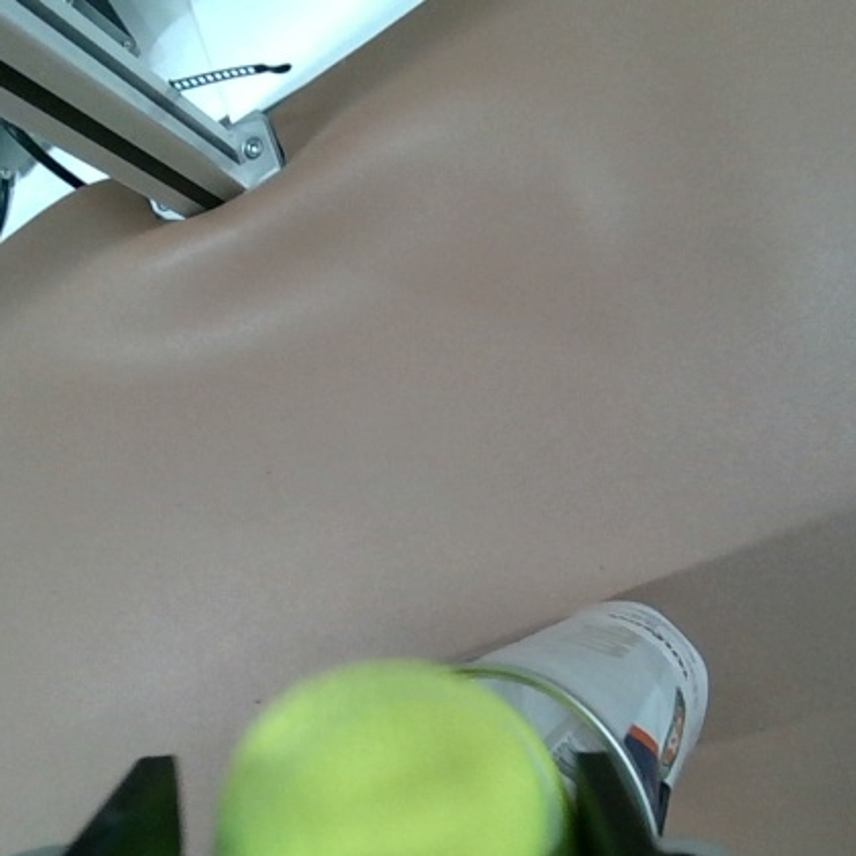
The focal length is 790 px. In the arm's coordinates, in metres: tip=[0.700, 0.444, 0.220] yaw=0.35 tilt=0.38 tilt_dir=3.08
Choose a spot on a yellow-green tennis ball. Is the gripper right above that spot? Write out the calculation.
Yellow-green tennis ball: pixel (393, 842)
Spot straight below the gripper: (376, 777)
Gap right in the picture ≈ 0.016 m
Gap up in the picture ≈ 0.001 m
Picture right, in the arm's axes = (cos(yaw), sin(yaw)) = (cos(0.35), sin(0.35)) = (0.939, 0.343)
Picture up, in the arm's axes = (-sin(yaw), cos(yaw)) = (-0.343, 0.939)
Move = gap right * picture right + gap up * picture up = 0.016 * (0.939, 0.343) + 0.001 * (-0.343, 0.939) = (0.015, 0.006) m
Goal = tip + move = (0.700, 0.444) + (0.015, 0.006) = (0.715, 0.450) m
Length of the move = sqrt(0.015^2 + 0.006^2) = 0.016 m
Lined up (within 0.02 m)? 0.016 < 0.02, so yes
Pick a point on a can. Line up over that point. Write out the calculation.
Can: pixel (610, 680)
Spot straight below the gripper: (376, 777)
Gap right in the picture ≈ 0.041 m
Gap up in the picture ≈ 0.011 m
Picture right, in the arm's axes = (cos(yaw), sin(yaw)) = (cos(0.35), sin(0.35)) = (0.939, 0.343)
Picture up, in the arm's axes = (-sin(yaw), cos(yaw)) = (-0.343, 0.939)
Move = gap right * picture right + gap up * picture up = 0.041 * (0.939, 0.343) + 0.011 * (-0.343, 0.939) = (0.035, 0.024) m
Goal = tip + move = (0.700, 0.444) + (0.035, 0.024) = (0.735, 0.468) m
Length of the move = sqrt(0.035^2 + 0.024^2) = 0.042 m
Already lined up (within 0.02 m)? 0.042 >= 0.02, so no
